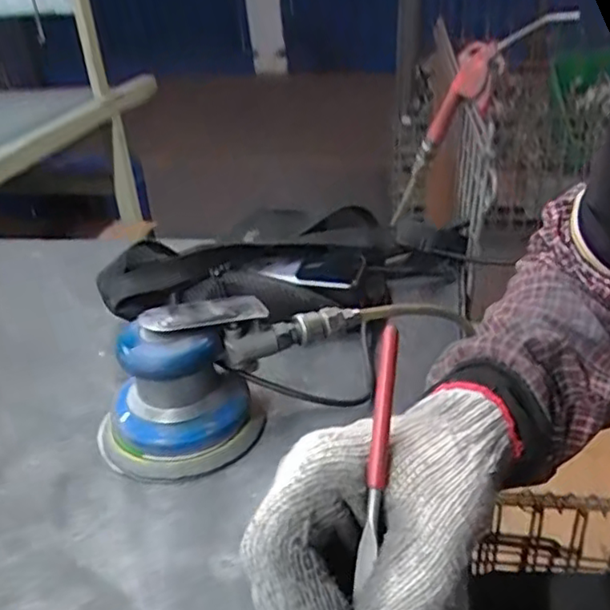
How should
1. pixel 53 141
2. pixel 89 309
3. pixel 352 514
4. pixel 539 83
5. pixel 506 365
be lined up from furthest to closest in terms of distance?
pixel 53 141 > pixel 539 83 > pixel 89 309 > pixel 506 365 > pixel 352 514

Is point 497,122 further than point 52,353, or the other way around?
point 497,122

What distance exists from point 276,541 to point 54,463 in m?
0.28

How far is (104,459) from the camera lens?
44.0cm

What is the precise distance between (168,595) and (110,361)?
0.869 ft

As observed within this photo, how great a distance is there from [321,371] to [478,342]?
191mm

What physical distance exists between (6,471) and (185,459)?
13.1 centimetres

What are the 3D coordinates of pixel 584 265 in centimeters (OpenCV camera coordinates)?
(16.7, -2.3, 38.6)

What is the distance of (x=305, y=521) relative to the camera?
0.23m

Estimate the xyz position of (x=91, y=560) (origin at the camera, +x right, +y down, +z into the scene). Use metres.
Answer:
(-0.126, 0.151, 0.369)

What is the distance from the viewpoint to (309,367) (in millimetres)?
517

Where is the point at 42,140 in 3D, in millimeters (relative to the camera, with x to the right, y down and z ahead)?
(-565, -353, 1380)

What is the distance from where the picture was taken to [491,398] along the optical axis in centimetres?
31.1

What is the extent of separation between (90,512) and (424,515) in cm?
25.0

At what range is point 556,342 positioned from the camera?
343mm

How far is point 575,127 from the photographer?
746 millimetres

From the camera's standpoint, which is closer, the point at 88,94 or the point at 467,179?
the point at 467,179

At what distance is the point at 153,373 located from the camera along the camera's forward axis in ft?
1.36

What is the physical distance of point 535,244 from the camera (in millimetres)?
424

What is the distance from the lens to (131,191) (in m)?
2.15

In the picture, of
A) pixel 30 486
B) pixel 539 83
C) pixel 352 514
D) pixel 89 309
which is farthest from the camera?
pixel 539 83

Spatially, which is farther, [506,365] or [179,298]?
[179,298]

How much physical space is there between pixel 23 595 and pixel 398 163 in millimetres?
2315
